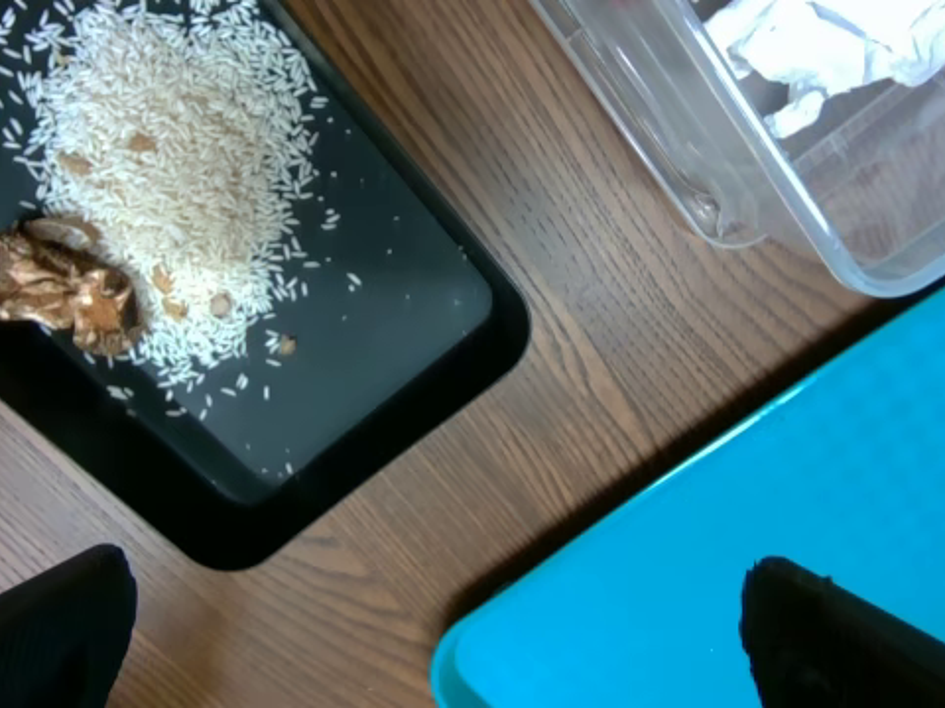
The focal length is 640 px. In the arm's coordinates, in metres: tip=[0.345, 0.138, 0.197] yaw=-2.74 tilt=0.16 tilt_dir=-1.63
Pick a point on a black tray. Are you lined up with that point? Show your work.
Black tray: at (410, 343)
Where the gripper would land: (409, 292)
Offset right in the picture ≈ 0.001 m
Offset up in the picture ≈ -0.024 m
Picture right, in the arm's axes = (cos(yaw), sin(yaw)) = (cos(-2.74), sin(-2.74)) = (-0.920, -0.391)
Picture up, in the arm's axes = (-sin(yaw), cos(yaw)) = (0.391, -0.920)
Move = offset right × picture right + offset up × picture up = 0.001 × (-0.920, -0.391) + (-0.024) × (0.391, -0.920) = (-0.010, 0.022) m
New position = tip + move = (0.345, 0.138) + (-0.010, 0.022) = (0.335, 0.160) m
Distance to move = √((-0.010)² + 0.022²) = 0.024 m
Lined up (within 0.02 m)? 0.024 ≥ 0.02, so no
